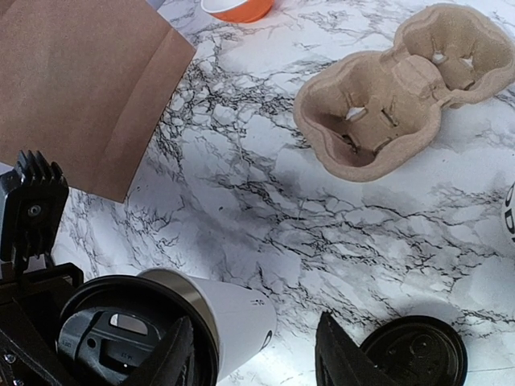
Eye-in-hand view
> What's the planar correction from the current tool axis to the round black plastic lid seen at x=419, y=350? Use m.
right by 0.127 m, down by 0.091 m
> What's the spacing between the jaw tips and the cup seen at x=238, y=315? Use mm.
72 mm
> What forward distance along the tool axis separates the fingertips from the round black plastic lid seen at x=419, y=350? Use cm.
2.8 cm
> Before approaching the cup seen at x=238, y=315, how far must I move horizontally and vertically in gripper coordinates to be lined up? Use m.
left by 0.009 m, down by 0.052 m
